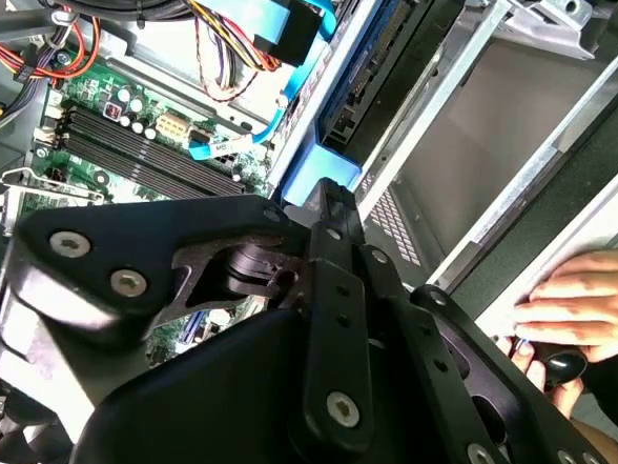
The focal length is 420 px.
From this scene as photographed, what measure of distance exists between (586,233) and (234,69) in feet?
1.06

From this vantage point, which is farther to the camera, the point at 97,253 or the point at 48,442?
the point at 48,442

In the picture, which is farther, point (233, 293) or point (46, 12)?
point (46, 12)

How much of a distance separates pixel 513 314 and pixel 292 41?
0.39m

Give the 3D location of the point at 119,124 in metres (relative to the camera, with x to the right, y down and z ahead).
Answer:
(-0.131, -0.074, 0.285)

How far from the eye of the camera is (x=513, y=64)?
0.23 m

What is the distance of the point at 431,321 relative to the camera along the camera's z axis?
9.9 centimetres

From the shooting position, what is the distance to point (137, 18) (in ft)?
0.72

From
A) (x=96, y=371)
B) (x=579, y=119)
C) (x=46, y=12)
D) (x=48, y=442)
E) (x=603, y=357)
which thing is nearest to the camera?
(x=96, y=371)

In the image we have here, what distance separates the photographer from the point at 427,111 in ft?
0.50

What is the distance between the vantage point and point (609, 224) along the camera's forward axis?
1.180 ft

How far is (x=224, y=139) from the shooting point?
0.30 m

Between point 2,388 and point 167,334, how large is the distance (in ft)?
0.43

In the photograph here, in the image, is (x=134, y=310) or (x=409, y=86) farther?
(x=409, y=86)

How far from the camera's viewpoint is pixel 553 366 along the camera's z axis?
1.248 ft

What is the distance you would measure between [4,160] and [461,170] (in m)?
0.31

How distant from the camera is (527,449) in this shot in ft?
0.28

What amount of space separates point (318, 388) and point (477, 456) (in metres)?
0.03

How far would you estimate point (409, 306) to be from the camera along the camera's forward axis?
0.10 metres

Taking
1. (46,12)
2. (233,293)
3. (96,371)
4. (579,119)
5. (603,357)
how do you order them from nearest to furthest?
(96,371) → (233,293) → (579,119) → (46,12) → (603,357)

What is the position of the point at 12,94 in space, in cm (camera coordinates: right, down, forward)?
(-20.8, -9.7, 28.6)

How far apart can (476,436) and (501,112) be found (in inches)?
7.52

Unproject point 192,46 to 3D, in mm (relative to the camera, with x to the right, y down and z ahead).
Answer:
(-78, -124, 275)
